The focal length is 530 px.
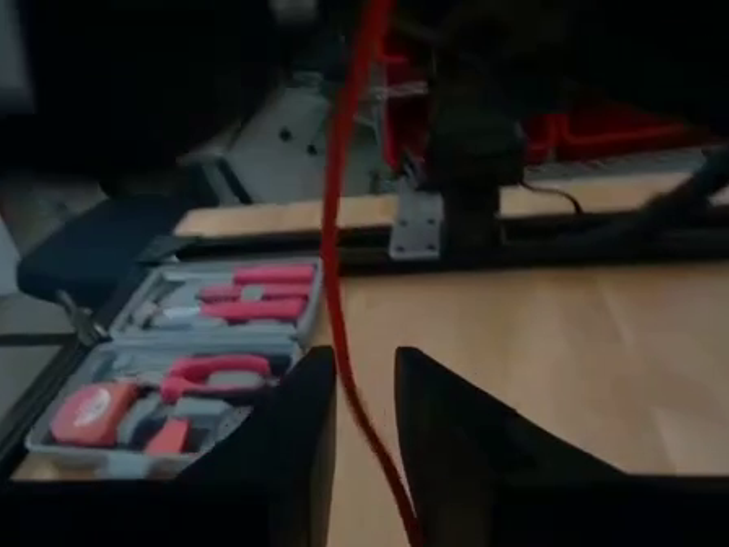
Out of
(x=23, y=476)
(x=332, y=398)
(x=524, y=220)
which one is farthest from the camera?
(x=524, y=220)

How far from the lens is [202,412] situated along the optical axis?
15.70 inches

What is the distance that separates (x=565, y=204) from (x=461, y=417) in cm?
55.8

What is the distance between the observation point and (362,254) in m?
0.564

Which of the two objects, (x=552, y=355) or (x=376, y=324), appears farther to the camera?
(x=376, y=324)

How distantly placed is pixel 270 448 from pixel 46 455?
409 millimetres

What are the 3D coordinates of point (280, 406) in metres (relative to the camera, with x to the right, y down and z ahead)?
(-0.012, 0.019, 0.076)

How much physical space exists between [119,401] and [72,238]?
1083 mm

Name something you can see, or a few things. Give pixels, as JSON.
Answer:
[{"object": "red cord", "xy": [331, 262]}]

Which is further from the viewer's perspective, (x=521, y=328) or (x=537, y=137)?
(x=537, y=137)

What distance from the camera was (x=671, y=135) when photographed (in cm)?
173.2

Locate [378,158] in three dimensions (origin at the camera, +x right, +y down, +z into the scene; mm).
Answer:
(66, -593, 2753)

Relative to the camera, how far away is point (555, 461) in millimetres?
63

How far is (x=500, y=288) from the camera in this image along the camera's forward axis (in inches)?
20.09

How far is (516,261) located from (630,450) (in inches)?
8.64

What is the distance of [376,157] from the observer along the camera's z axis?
9.104 ft

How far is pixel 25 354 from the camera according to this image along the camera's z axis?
1.790 m

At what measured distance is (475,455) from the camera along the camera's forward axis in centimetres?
6.6
